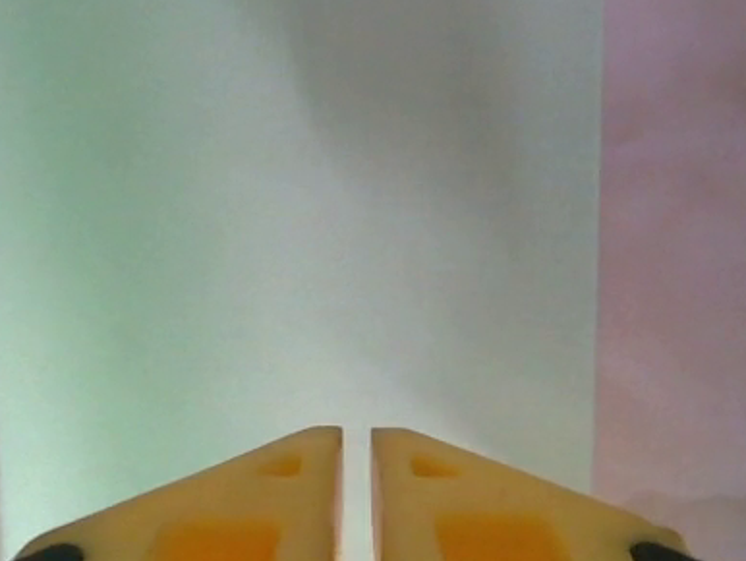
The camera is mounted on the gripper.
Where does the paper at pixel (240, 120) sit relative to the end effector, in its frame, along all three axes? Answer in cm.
left by 1.7 cm, up by 3.1 cm, forward by 3.7 cm

